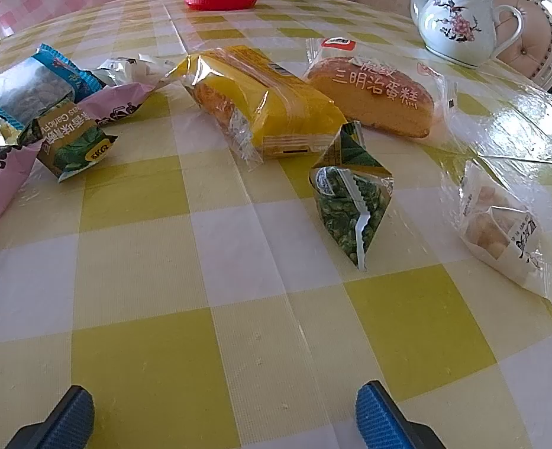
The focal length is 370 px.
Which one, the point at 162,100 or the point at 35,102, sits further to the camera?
the point at 162,100

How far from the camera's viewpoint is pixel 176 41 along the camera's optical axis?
0.414 meters

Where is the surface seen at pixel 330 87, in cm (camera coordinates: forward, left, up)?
(24.2, -4.0, 9.7)

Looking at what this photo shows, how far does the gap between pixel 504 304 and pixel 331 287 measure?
92 millimetres

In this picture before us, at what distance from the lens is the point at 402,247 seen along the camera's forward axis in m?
0.170

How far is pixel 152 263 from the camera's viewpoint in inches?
5.83

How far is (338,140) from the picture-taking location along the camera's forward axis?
0.165 meters

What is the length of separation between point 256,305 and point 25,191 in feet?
0.512

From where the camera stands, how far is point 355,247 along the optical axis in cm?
15.5

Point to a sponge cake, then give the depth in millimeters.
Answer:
(372, 92), 234 millimeters

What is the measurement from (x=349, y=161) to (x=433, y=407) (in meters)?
0.109

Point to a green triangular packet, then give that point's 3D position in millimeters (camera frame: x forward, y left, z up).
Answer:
[351, 196], at (147, -31, 12)

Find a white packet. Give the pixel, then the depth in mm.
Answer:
[502, 228], 161 mm

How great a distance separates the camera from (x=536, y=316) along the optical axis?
148mm

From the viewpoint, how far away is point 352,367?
122 mm

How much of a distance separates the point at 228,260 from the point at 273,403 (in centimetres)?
6.4

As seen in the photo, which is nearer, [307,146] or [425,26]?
[307,146]

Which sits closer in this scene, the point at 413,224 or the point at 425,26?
the point at 413,224

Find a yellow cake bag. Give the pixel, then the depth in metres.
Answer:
(262,97), 0.188 metres

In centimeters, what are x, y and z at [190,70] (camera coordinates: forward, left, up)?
(23.1, 5.4, 10.8)

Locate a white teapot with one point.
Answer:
(461, 18)

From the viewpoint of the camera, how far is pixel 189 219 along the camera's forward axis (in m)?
0.170
